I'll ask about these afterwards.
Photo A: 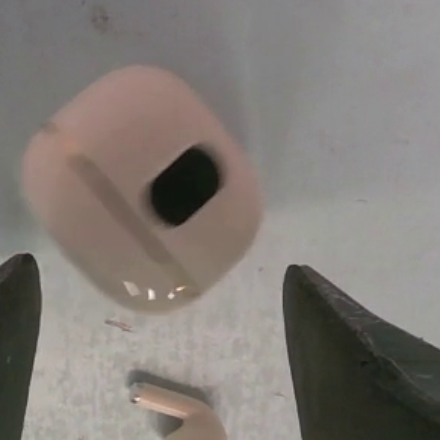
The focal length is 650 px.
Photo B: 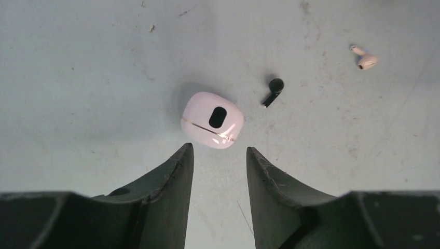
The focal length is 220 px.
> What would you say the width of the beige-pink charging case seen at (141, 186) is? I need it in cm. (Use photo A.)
Approx. 4.5 centimeters.
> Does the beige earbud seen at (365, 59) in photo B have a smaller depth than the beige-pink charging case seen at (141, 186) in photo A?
No.
